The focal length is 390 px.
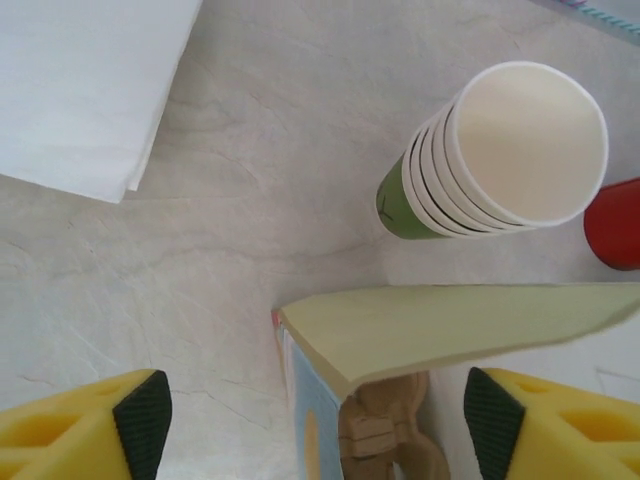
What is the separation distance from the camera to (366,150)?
1.210ft

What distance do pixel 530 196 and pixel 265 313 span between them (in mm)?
218

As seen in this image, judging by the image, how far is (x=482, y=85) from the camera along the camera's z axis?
0.672 feet

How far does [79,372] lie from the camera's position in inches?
12.04

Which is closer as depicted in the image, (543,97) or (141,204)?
(543,97)

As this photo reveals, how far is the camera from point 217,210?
33.9 centimetres

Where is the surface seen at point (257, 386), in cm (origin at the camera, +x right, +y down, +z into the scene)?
(-4.7, 12.1, 32.7)

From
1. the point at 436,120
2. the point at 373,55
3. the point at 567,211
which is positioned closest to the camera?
the point at 567,211

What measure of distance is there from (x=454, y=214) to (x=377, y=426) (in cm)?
17.3

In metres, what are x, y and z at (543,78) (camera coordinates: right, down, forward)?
(0.123, -0.087, 0.208)

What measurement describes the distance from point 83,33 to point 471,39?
1.170ft

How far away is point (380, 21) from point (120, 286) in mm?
347

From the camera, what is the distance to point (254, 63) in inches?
14.21

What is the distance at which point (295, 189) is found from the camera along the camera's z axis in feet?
1.158

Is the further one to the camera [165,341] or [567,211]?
[165,341]

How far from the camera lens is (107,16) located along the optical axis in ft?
0.930

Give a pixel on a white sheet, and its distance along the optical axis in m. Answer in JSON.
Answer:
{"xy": [79, 79], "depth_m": 0.274}

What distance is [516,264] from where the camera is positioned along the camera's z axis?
38.1 cm
